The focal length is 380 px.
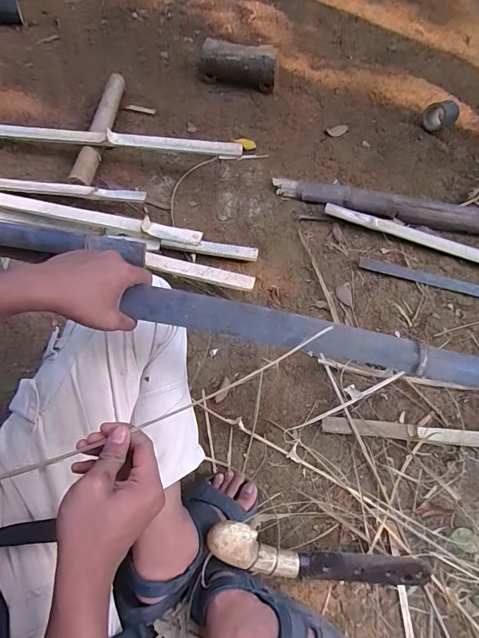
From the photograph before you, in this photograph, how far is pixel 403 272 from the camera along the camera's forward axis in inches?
40.50

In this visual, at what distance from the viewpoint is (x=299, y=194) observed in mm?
1175

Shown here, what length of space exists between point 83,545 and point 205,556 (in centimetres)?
34.1

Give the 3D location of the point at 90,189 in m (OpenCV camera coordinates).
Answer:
(-0.404, -0.349, 1.050)

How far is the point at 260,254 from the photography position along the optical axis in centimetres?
103.3

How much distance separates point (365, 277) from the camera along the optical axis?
1010 mm

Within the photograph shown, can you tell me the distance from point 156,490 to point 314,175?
116.5 centimetres

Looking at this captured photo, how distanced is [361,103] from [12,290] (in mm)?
1646

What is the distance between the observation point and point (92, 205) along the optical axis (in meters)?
1.066

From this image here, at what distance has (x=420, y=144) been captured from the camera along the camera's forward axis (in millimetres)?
1421

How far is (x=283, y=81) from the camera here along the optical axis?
61.44 inches

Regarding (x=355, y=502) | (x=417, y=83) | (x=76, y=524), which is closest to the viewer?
(x=76, y=524)

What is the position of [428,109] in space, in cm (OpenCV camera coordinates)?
(71.2, -78.3, 145.1)

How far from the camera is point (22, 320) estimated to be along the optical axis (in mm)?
840

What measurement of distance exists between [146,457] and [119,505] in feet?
0.154

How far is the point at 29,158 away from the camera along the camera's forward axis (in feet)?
3.884

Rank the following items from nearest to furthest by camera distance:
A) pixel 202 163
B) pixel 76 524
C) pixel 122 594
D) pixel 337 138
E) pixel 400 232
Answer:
pixel 76 524 → pixel 122 594 → pixel 400 232 → pixel 202 163 → pixel 337 138

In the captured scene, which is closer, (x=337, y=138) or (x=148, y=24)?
(x=337, y=138)

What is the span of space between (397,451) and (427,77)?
1.721 m

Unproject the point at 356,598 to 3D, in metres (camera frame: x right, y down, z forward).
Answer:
(0.194, 0.463, 0.610)

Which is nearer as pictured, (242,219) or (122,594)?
(122,594)

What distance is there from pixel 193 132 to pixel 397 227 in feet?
2.505

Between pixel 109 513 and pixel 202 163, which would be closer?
pixel 109 513
